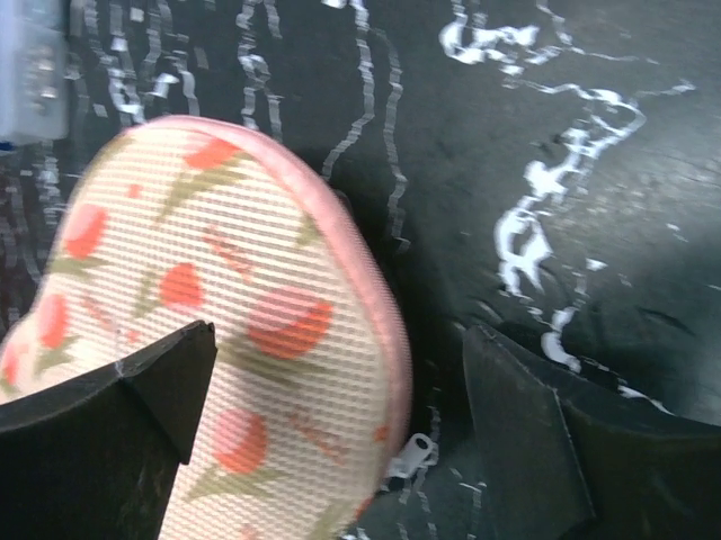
Input: Depth of point (x=228, y=488) from the viewer?
Output: 6.6 inches
Input: How much distance separates the camera from point (x=678, y=221)?
Output: 5.2 inches
Input: Does the camera see point (x=641, y=250) from a shorter distance than point (x=204, y=88)?
Output: Yep
Input: What is the true 3D distance from point (x=678, y=221) to point (x=265, y=186)?
Output: 4.7 inches
